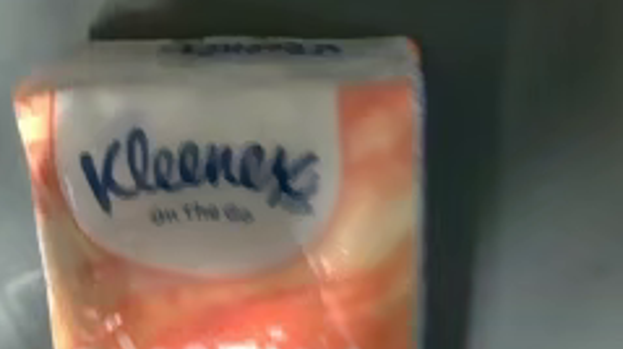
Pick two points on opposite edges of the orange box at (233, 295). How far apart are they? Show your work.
Actual size ≈ 4.7 cm
Opposite edges: (50, 295), (418, 295)
Apparent size = 418 - 50 = 368 px
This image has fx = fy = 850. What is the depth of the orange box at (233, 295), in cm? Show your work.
Depth = focal length * actual size / apparent size = 850 * 4.7 / 368 = 10.9 cm
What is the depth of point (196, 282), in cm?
10.4
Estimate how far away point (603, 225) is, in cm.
13.9
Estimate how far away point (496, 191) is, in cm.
13.7
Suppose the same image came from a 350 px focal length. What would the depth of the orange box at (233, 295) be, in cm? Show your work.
Depth = focal length * actual size / apparent size = 350 * 4.7 / 368 = 4.5 cm
